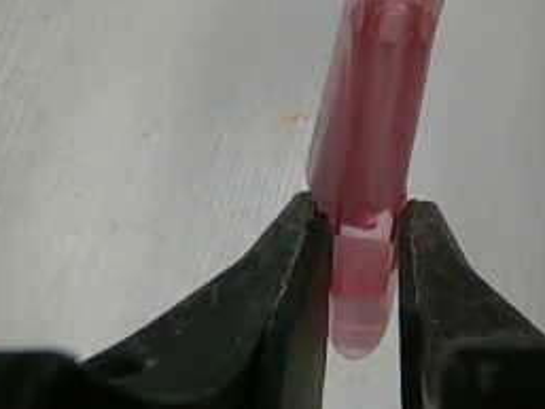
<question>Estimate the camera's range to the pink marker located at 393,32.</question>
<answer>4.4 inches</answer>
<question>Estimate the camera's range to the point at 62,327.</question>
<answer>12.5 inches</answer>
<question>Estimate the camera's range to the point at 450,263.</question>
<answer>4.3 inches</answer>
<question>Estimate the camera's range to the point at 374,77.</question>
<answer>4.5 inches</answer>
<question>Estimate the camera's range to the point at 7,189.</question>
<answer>12.6 inches</answer>
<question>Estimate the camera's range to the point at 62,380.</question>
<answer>1.7 inches</answer>
